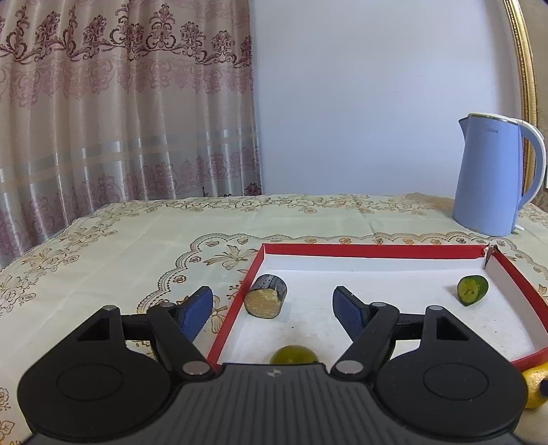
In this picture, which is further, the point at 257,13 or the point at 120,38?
the point at 257,13

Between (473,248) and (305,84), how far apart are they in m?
1.056

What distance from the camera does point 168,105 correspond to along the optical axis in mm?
854

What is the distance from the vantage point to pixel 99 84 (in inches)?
24.58

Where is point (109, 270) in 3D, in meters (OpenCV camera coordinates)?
(-0.238, 0.069, 0.321)

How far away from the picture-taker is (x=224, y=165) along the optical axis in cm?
120.9

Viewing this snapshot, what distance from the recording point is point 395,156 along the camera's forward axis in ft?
3.304

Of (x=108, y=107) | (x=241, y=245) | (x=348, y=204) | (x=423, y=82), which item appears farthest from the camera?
(x=423, y=82)

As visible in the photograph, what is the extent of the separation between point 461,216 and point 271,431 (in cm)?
53.5

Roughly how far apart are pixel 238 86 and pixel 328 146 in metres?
0.545

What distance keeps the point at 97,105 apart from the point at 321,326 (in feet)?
2.940

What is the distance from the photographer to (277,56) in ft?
3.566

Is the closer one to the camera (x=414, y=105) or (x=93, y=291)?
(x=93, y=291)

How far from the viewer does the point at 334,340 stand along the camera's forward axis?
0.203 meters

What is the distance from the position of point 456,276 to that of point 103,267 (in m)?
0.489

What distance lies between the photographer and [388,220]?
0.453 meters

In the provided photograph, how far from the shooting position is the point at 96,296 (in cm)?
26.4

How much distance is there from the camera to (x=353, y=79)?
3.170 feet

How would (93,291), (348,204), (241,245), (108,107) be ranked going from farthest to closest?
(108,107) → (348,204) → (241,245) → (93,291)

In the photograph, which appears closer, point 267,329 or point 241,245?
point 267,329

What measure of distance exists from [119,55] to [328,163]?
3.198 ft

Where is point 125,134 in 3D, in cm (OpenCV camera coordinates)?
(-51.2, -30.5, 76.1)

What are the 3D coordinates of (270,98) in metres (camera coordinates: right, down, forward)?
(-0.017, -0.613, 1.187)
